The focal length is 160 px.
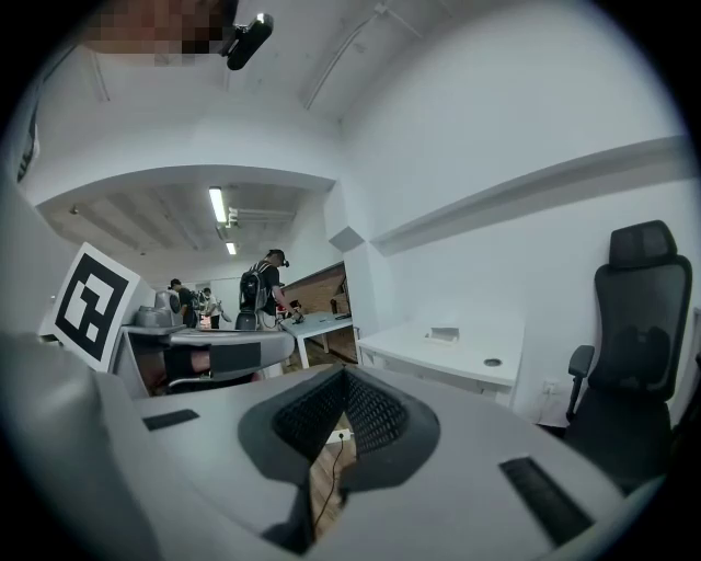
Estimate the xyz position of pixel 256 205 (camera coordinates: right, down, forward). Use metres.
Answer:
(-2.071, -1.671, 3.220)

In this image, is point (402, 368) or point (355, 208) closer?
point (402, 368)

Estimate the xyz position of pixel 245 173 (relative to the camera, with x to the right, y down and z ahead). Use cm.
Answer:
(-89.5, -92.0, 114.2)

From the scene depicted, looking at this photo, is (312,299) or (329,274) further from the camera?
(312,299)

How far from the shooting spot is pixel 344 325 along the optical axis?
5.794 feet

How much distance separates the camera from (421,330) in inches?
39.21

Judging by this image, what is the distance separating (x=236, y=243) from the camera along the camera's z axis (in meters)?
4.450

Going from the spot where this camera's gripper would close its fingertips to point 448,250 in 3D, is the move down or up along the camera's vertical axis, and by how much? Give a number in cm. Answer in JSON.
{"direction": "up", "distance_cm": 26.0}

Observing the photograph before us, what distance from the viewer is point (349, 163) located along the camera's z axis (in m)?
1.564

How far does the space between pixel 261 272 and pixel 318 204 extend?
4.791 feet

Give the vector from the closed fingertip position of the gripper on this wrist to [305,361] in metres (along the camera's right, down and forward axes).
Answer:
(-0.430, 0.736, 1.386)

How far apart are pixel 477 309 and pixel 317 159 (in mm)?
1850

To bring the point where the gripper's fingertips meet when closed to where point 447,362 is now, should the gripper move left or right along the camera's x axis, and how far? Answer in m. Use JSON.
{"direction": "right", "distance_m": 0.392}

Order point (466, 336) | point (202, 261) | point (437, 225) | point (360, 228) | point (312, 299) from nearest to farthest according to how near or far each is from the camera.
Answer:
point (466, 336)
point (437, 225)
point (360, 228)
point (312, 299)
point (202, 261)

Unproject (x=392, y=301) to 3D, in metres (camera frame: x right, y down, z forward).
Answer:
(0.399, 0.201, 1.505)

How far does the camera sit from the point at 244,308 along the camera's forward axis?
157.8 centimetres

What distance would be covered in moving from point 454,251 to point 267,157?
1.666 meters

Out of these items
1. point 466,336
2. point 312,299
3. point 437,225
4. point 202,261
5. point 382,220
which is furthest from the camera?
point 202,261

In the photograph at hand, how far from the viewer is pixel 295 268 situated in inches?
141.57

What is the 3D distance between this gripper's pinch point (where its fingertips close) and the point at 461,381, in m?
0.637

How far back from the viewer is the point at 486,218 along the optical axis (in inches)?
31.28

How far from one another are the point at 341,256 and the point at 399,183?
1.116 m

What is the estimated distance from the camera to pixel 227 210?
8.614 ft

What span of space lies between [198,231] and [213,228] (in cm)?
54.4

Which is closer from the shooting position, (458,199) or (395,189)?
(458,199)

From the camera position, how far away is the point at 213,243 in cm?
459.5

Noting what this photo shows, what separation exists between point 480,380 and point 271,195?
12.772 feet
